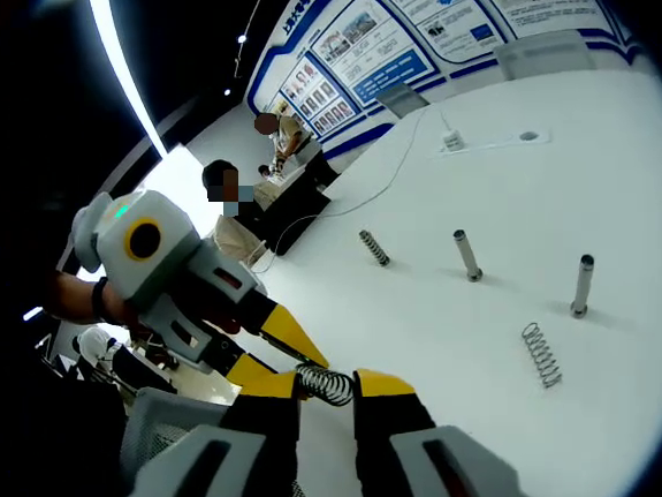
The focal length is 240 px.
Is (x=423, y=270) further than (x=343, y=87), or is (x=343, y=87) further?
(x=343, y=87)

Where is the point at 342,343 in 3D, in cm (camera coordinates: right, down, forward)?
(1.4, 11.1, 27.1)

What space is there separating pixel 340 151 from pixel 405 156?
321.1 centimetres

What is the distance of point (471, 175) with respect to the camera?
13.37 inches

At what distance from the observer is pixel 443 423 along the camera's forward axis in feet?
0.430

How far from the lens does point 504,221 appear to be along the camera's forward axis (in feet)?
0.755

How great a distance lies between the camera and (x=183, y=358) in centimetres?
12.0

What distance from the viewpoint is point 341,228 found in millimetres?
523

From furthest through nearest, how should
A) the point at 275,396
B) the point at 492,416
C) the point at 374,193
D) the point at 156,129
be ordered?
the point at 156,129
the point at 374,193
the point at 492,416
the point at 275,396

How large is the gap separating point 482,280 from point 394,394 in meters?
0.183

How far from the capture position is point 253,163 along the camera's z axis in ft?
14.454

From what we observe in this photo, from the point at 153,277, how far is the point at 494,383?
254 mm

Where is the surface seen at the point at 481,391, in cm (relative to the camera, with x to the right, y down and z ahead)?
(11.3, 10.5, 13.1)

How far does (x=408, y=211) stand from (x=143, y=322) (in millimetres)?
391

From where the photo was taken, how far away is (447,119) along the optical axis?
628mm

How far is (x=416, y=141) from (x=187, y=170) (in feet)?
14.554

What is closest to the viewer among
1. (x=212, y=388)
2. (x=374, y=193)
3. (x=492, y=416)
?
(x=492, y=416)

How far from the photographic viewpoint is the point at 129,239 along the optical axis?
0.104 metres

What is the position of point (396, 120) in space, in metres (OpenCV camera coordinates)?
(0.746, -1.460, 2.414)

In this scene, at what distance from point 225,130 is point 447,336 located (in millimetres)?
5083

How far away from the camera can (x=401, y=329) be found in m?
0.232

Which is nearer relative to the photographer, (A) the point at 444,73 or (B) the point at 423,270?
(B) the point at 423,270

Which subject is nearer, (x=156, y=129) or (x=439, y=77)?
(x=439, y=77)
